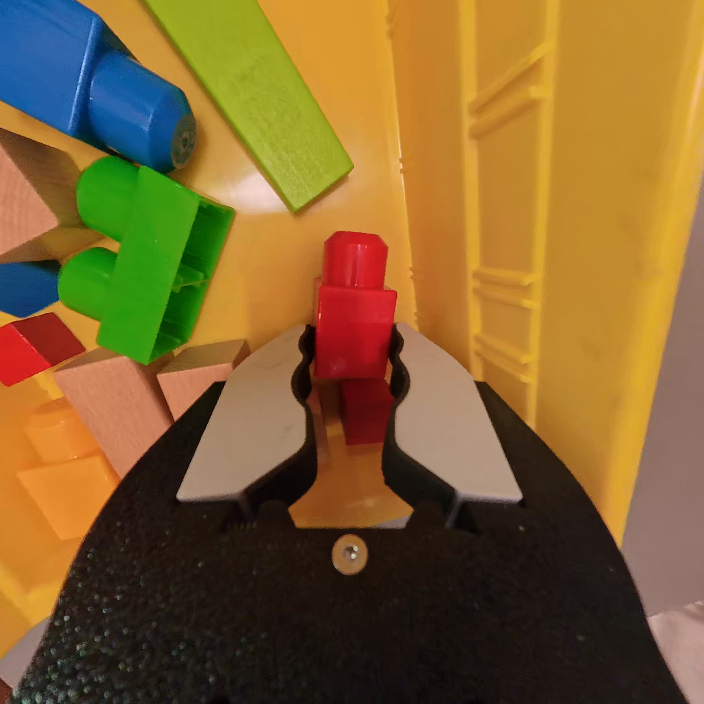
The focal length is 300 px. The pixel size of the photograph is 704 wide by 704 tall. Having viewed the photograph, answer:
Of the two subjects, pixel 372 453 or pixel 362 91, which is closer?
pixel 362 91

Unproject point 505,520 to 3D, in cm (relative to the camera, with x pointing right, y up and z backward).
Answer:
(3.0, -3.3, -5.7)

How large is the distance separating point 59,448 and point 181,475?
0.098 m

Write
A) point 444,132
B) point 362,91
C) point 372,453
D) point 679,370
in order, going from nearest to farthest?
point 444,132 → point 362,91 → point 372,453 → point 679,370

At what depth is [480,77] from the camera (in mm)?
79

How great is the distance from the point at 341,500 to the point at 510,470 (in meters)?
0.088

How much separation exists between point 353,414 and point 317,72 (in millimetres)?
141

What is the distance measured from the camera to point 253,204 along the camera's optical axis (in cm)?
12.5

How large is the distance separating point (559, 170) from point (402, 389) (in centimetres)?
6.8

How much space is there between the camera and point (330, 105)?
11.8cm

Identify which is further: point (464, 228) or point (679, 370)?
point (679, 370)

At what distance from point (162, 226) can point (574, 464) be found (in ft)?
0.467

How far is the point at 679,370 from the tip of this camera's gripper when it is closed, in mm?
231

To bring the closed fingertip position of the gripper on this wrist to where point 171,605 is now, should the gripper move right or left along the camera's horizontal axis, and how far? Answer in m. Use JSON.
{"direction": "left", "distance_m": 0.026}

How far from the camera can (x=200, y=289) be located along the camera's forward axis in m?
0.128

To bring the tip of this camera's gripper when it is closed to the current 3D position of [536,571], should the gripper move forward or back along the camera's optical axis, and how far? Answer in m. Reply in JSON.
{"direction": "back", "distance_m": 0.093}

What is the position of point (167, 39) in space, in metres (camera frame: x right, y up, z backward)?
(-0.064, 0.109, -0.103)

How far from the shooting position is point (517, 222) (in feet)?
0.257

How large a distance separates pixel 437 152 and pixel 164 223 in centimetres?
9.4

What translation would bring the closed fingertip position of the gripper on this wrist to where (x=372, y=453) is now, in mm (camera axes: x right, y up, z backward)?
(11, -63, -10)

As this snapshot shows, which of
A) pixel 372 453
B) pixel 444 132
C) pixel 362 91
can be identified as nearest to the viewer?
pixel 444 132

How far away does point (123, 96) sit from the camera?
8.5 centimetres

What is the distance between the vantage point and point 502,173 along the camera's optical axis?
0.260 ft

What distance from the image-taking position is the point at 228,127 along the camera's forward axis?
11.5 cm

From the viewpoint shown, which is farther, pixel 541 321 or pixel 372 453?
pixel 372 453

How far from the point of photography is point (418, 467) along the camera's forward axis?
67 millimetres

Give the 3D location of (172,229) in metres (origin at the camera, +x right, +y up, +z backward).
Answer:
(-0.058, 0.039, -0.095)
